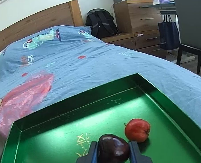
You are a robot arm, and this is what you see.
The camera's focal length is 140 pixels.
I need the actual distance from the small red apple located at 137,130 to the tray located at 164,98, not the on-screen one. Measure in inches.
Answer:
roughly 3.0 inches
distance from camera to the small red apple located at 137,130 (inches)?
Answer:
6.4 inches from the camera.
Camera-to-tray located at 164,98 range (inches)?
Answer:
I'd estimate 7.9 inches.
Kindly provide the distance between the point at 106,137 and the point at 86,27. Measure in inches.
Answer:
My estimate is 62.8 inches.
